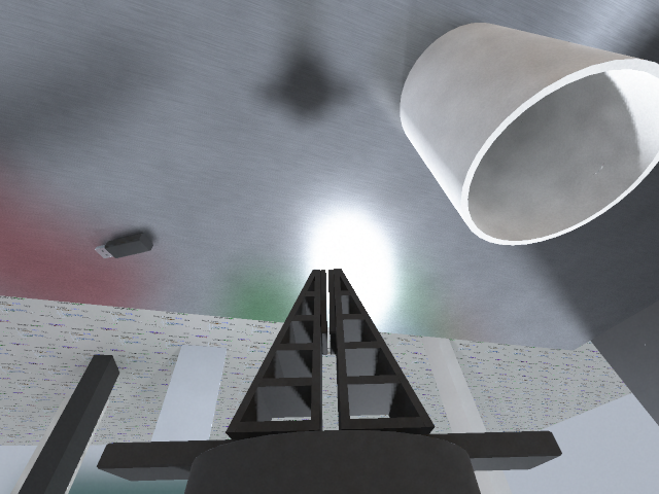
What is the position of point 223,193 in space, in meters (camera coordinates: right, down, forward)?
(-0.088, -0.044, 0.240)

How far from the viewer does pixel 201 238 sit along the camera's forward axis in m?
0.270

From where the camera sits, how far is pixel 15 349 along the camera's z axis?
6.154 feet

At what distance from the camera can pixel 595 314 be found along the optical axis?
42.2 cm

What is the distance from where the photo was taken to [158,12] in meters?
0.159

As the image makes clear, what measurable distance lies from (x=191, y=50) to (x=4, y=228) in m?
0.234

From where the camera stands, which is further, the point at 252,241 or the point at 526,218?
the point at 252,241

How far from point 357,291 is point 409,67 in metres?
0.232

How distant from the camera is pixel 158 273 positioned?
29.8 cm

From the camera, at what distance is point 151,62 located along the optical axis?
0.573 ft

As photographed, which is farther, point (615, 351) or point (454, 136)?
point (615, 351)

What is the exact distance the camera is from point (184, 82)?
7.21 inches

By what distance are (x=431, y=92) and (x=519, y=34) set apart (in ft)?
0.142

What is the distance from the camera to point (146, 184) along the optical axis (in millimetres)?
229

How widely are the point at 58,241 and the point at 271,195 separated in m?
0.201

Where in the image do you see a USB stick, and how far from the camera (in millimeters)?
(125, 246), 258 millimeters

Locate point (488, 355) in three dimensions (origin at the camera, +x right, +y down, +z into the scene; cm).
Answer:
(136.4, 93.2, 246.6)

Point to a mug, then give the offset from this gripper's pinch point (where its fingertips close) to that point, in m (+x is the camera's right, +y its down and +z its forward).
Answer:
(546,144), offset (0.132, -0.079, 0.036)

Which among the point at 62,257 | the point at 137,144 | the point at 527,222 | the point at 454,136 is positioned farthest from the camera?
the point at 62,257
